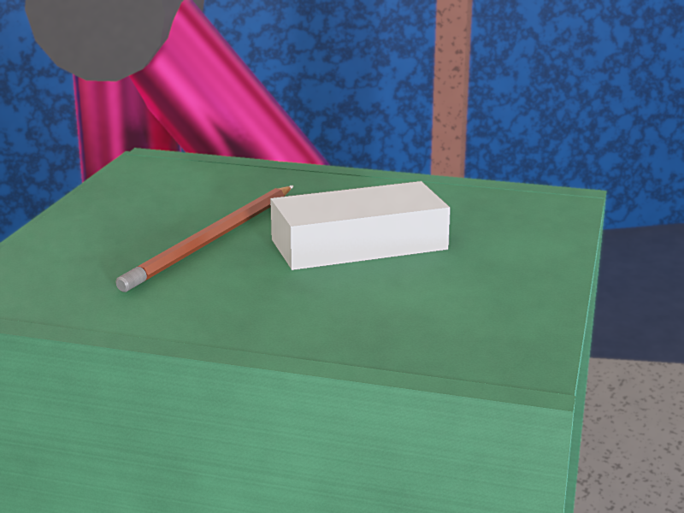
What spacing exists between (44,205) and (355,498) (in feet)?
11.807

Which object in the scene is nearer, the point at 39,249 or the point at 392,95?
the point at 39,249

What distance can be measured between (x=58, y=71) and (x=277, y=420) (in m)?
3.457

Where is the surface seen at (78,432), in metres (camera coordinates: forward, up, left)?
(0.474, -0.074, 0.111)

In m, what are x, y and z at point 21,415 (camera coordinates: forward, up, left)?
(0.479, -0.068, 0.137)

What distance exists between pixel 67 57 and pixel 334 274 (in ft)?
1.110

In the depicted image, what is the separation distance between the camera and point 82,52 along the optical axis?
760 mm

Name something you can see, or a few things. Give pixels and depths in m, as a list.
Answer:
- block (359,224): 0.523 m

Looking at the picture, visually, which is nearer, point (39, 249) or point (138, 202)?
point (39, 249)

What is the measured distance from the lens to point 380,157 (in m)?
4.063

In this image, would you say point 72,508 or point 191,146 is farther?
point 191,146

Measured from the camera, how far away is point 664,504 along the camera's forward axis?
126.8 centimetres

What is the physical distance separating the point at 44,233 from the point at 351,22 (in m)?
3.377

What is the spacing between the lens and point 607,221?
4.357m

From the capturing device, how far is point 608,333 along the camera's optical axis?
11.761 ft

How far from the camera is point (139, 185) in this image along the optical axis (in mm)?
623

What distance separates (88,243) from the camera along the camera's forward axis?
1.806 ft

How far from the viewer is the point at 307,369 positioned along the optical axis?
43.7cm
